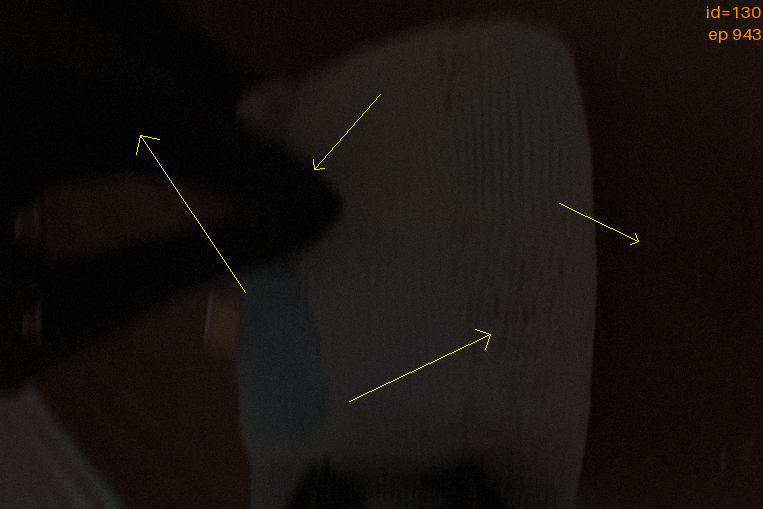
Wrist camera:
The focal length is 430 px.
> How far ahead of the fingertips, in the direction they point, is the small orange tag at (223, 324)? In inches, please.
1.7in or so.
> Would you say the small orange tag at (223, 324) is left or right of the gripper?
Easy: left.
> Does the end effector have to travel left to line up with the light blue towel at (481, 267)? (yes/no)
No
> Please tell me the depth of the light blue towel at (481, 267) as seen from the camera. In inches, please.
Roughly 3.0in from the viewpoint.
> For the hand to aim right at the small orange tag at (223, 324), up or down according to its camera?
Nudge it up.
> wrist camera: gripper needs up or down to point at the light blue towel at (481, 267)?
Shift up, then it points at the light blue towel at (481, 267).
